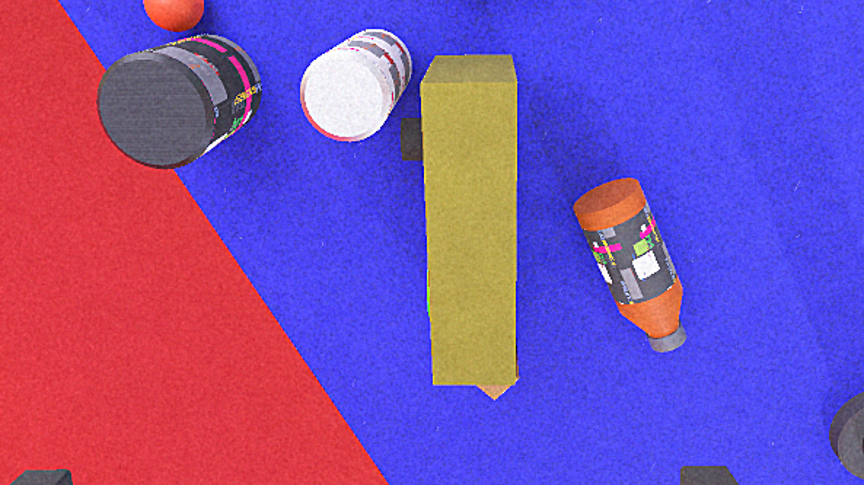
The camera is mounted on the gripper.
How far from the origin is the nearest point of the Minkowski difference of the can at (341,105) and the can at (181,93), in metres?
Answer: 0.062
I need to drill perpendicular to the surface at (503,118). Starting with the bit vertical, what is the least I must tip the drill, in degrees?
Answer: 0
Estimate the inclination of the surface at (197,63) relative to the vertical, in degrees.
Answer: 0
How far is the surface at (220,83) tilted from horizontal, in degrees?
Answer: 90
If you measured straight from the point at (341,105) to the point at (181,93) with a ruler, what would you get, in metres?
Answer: 0.106
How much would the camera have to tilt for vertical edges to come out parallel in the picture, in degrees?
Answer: 68
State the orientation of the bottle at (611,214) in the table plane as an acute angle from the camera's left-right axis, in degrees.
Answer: 63
